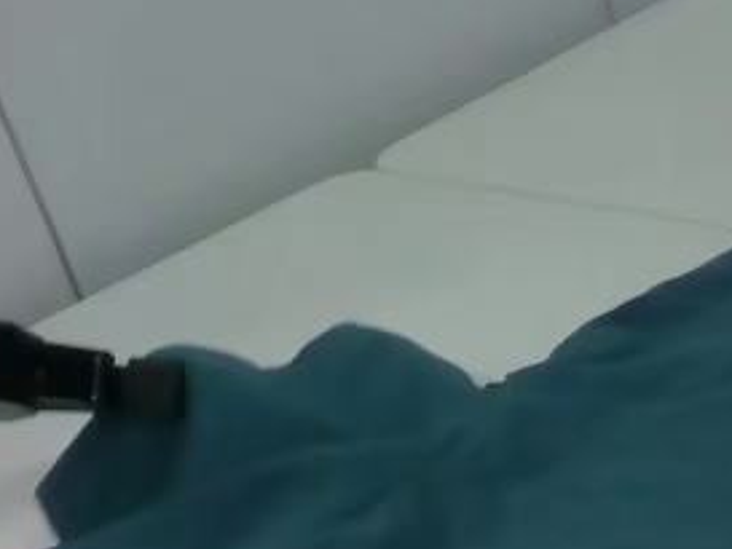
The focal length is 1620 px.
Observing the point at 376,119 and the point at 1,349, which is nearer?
the point at 1,349

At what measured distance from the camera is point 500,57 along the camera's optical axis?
1.014 m

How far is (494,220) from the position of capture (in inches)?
30.17

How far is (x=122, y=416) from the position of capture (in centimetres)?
56.7

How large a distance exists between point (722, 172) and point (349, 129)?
305 millimetres

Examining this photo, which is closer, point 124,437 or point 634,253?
point 124,437

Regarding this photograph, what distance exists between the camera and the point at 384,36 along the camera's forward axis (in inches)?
38.31

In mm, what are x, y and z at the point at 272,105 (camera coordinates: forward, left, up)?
(949, 55, 99)

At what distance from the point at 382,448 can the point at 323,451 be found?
0.021 meters

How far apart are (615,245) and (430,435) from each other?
0.166m

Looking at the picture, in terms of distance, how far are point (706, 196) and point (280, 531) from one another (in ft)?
0.896

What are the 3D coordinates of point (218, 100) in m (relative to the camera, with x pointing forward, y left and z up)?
(0.932, 0.085, 0.101)

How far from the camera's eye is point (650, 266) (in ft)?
2.157

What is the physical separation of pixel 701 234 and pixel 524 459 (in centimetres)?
17.9

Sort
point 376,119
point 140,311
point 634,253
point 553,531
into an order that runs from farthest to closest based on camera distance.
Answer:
point 376,119 > point 140,311 > point 634,253 > point 553,531

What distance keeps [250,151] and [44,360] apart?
416mm

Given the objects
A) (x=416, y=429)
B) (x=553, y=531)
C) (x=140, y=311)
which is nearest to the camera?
(x=553, y=531)

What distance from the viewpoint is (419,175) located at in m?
0.872

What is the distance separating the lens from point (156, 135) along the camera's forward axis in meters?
0.919

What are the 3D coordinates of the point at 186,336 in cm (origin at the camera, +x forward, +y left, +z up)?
(77.0, 8.5, -2.9)

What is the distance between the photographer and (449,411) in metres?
0.577

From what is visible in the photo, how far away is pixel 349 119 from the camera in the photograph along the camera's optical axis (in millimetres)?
974

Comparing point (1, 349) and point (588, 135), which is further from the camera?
point (588, 135)
